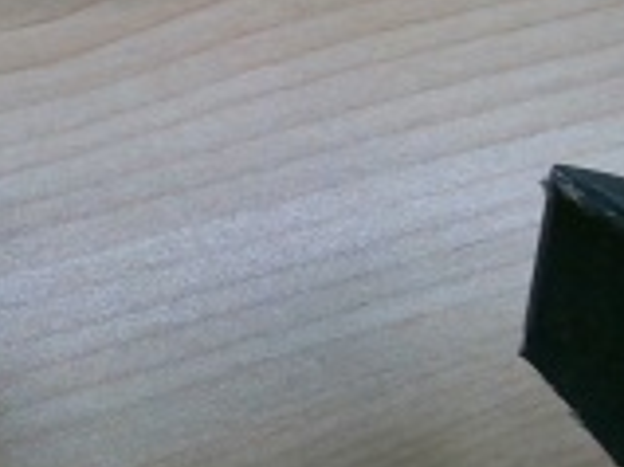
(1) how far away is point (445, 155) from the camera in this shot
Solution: 14.4cm, roughly.
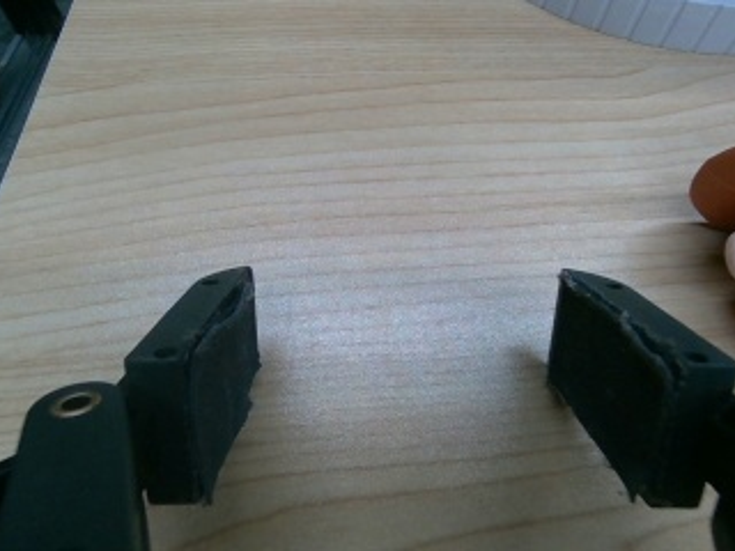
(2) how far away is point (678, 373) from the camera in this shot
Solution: 6.4cm, roughly.
